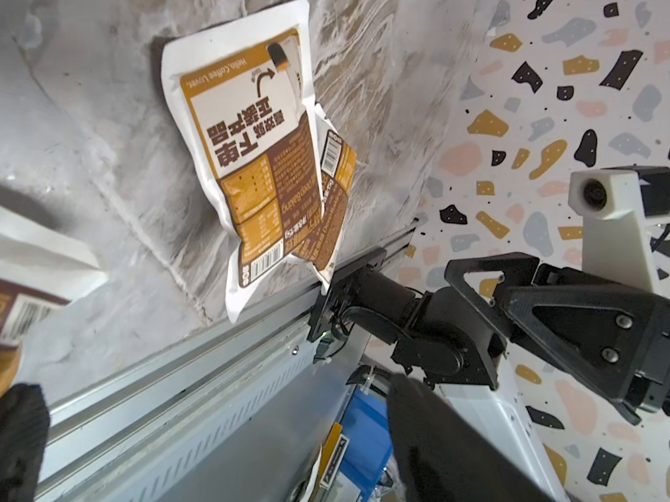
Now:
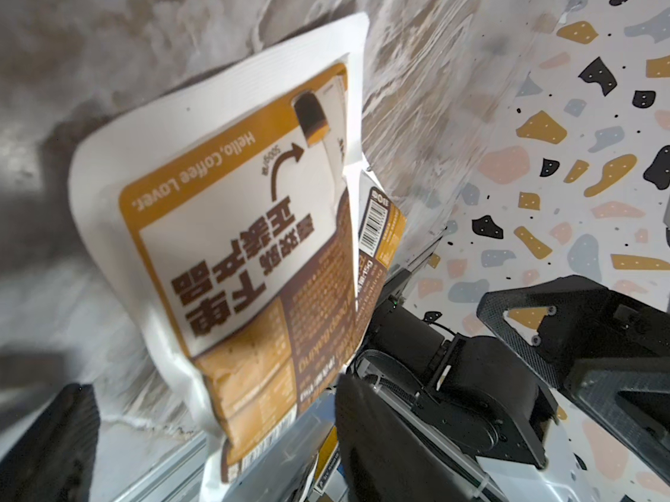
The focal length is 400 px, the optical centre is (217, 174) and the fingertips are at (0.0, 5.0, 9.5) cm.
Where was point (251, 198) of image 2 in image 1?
[246, 93]
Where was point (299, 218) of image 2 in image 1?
[274, 111]
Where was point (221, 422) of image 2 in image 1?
[236, 227]
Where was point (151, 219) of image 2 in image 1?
[196, 93]
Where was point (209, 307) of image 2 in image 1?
[227, 149]
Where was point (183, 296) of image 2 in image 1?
[213, 139]
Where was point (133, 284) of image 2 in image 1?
[187, 128]
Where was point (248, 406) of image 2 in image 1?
[252, 218]
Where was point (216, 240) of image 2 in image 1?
[229, 112]
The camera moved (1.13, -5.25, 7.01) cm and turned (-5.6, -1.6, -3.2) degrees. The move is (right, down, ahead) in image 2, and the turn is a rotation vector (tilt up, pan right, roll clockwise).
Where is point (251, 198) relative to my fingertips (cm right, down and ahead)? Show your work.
Same point in image 1: (246, 93)
Lens distortion: small, but non-square pixels can throw off triangulation
Depth ~ 9.6 cm
Right of the camera = (x - centre x) * depth / focal length = (251 - 217) * 9.6 / 400 = 0.8 cm
Down from the camera = (y - centre y) * depth / focal length = (198 - 174) * 9.6 / 400 = 0.6 cm
Offset = (right, down, depth) - fingertips = (0.8, 0.6, 9.6) - (0.0, 5.0, 9.5) = (0.8, -4.4, 0.1) cm
Between the fingers? no
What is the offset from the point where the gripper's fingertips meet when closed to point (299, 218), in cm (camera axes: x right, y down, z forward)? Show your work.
Same point in image 1: (274, 111)
Lens distortion: small
With the camera's turn undone = (274, 111) rotated by (5.6, 1.6, 3.2) degrees = (291, 74)
Parallax in y = 74 - 218 = -144 px
Pixels from centre = 74 - 174 = -100 px
Depth = (focal length * move down - pixels from centre * move ahead) / parallax = (400 * (-5.25) - (-100) * 7.01) / (-144) = (-2100 - (-701)) / (-144) = -1399 / (-144) = 9.7 cm
Right of the camera = (x - centre x) * depth / focal length = (299 - 217) * 9.7 / 400 = 2.0 cm
Down from the camera = (y - centre y) * depth / focal length = (218 - 174) * 9.7 / 400 = 1.1 cm
Offset = (right, down, depth) - fingertips = (2.0, 1.1, 9.7) - (0.0, 5.0, 9.5) = (2.0, -3.9, 0.2) cm
Between the fingers? no
